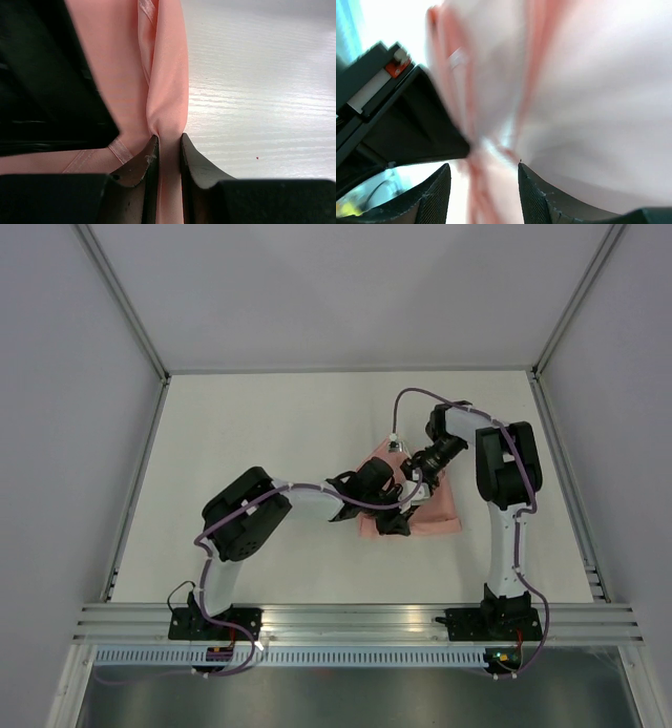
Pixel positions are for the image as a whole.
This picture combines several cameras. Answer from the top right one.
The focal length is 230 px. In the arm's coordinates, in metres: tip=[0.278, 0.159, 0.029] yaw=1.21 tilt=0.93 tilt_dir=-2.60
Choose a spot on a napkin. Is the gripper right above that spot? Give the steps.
Napkin: pixel (591, 86)
Going straight down, the gripper lands at: (507, 159)
Gap right in the picture ≈ 0.053 m
Gap up in the picture ≈ 0.057 m
Picture right, in the arm's axes = (cos(yaw), sin(yaw)) = (cos(1.21), sin(1.21)) = (0.353, 0.936)
Picture up, in the arm's axes = (-sin(yaw), cos(yaw)) = (-0.936, 0.353)
Move = gap right * picture right + gap up * picture up = 0.053 * (0.353, 0.936) + 0.057 * (-0.936, 0.353) = (-0.035, 0.070) m
New position = tip + move = (0.278, 0.159) + (-0.035, 0.070) = (0.243, 0.229) m
Distance to move = sqrt((-0.035)^2 + 0.070^2) = 0.078 m
Lined up (within 0.02 m)? 0.078 >= 0.02, so no
